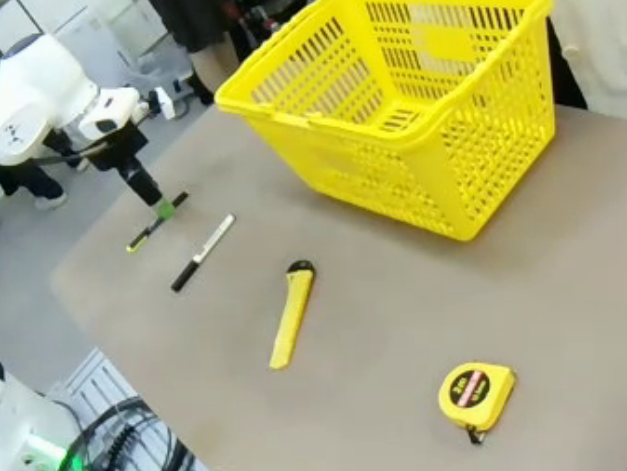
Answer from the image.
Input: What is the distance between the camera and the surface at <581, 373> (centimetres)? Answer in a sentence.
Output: The camera is separated from the surface at <581, 373> by 56.0 cm.
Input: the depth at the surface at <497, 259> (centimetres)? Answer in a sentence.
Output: Relative to the camera, the surface at <497, 259> sits at a depth of 70.5 cm.
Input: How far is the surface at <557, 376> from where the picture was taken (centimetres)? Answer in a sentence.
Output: Judging by eye, the surface at <557, 376> is 57.2 cm from the camera.
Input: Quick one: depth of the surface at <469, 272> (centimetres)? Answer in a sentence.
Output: The distance from the camera to the surface at <469, 272> is 71.7 cm.
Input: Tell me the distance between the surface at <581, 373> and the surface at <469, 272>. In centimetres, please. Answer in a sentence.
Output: Measured point to point, the surface at <581, 373> and the surface at <469, 272> are 19.0 cm apart.
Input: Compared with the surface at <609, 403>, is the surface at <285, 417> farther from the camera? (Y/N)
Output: Y
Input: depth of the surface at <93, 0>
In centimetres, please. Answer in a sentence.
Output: Along the camera's viewing axis, the surface at <93, 0> is 402.3 cm out.
